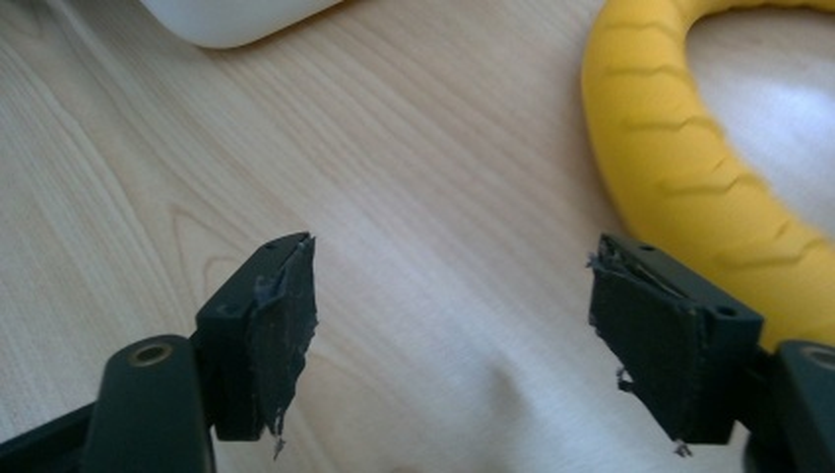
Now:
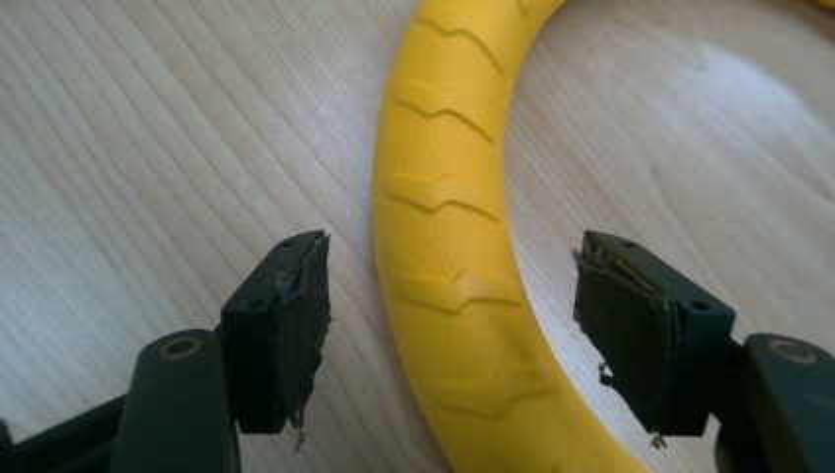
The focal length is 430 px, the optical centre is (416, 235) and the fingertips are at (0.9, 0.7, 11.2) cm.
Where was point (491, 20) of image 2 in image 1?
[669, 15]
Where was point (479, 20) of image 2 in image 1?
[663, 14]
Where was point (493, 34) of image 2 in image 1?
[673, 24]
